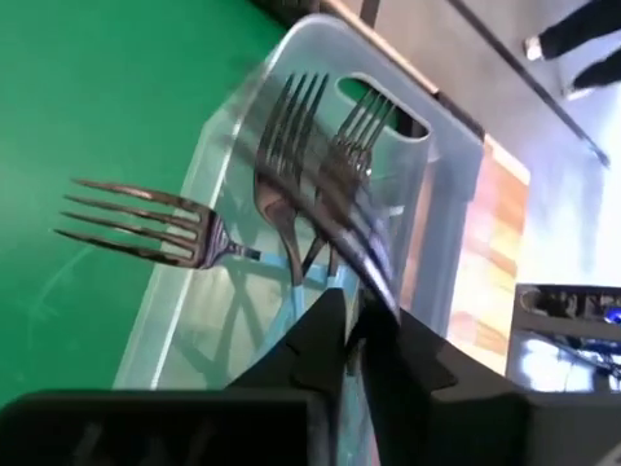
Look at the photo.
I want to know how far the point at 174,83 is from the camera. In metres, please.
0.203
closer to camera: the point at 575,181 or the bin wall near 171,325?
bin wall near 171,325
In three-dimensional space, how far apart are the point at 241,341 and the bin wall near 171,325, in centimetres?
3.9
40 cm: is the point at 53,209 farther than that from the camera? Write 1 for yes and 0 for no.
0
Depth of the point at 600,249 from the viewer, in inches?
97.2
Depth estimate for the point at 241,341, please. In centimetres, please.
21.0
